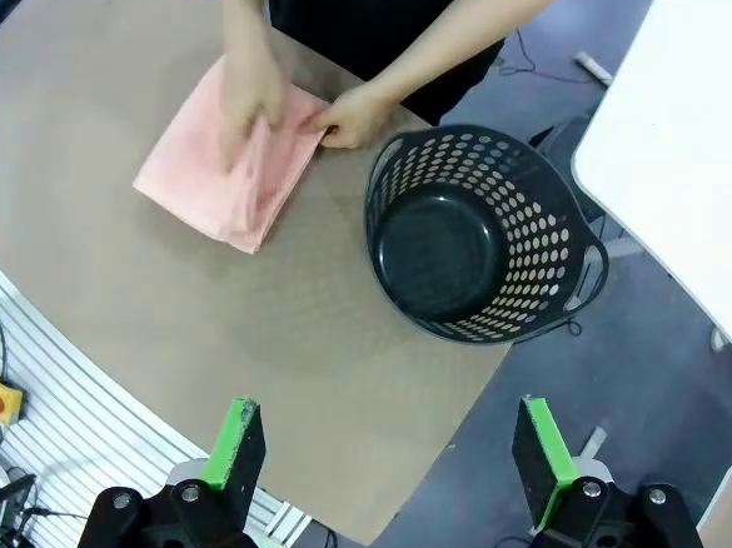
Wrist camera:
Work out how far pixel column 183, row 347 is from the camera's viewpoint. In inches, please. ~24.5 inches.
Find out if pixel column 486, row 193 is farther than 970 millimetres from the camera No.
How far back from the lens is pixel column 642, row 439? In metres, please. ~1.593 metres.
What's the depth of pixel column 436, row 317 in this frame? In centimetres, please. ~65.2 centimetres.
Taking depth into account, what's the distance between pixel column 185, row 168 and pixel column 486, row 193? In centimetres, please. ~42.0 centimetres.
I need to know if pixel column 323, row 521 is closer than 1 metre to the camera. Yes.
